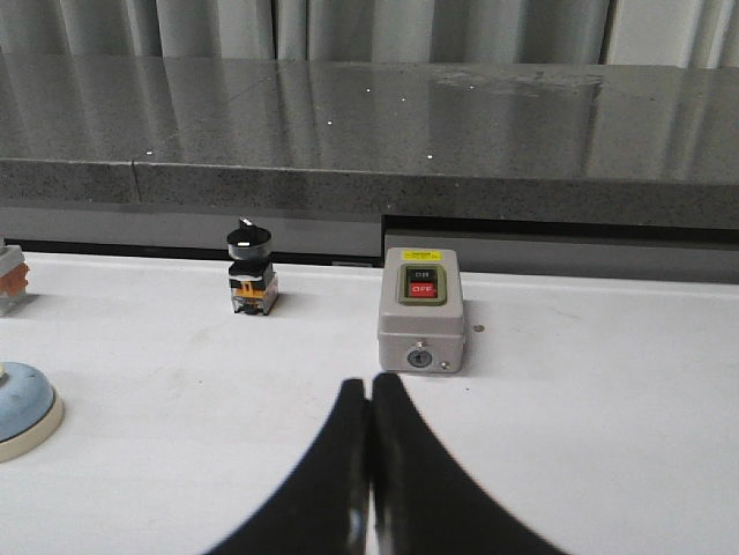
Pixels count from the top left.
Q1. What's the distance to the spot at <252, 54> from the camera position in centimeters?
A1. 108.1

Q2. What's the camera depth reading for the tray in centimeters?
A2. Tray not visible.

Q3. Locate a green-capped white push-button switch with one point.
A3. Can't see any green-capped white push-button switch.

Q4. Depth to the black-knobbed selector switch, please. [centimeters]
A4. 45.1

